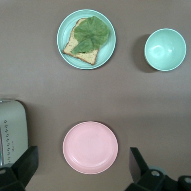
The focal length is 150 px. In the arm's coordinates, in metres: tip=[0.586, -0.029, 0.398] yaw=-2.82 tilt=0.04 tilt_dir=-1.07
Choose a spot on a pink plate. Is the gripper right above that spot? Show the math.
Pink plate: at (90, 147)
Spot straight below the gripper: (92, 108)
Gap right in the picture ≈ -0.009 m
Gap up in the picture ≈ -0.145 m
Picture right, in the arm's axes = (cos(yaw), sin(yaw)) = (cos(-2.82), sin(-2.82)) = (-0.949, -0.316)
Picture up, in the arm's axes = (-sin(yaw), cos(yaw)) = (0.316, -0.949)
Move = gap right × picture right + gap up × picture up = -0.009 × (-0.949, -0.316) + (-0.145) × (0.316, -0.949) = (-0.037, 0.140) m
Goal = tip + move = (0.586, -0.029) + (-0.037, 0.140) = (0.549, 0.111) m
Distance to move = √((-0.037)² + 0.140²) = 0.145 m
Lined up (within 0.02 m)? 0.145 ≥ 0.02, so no
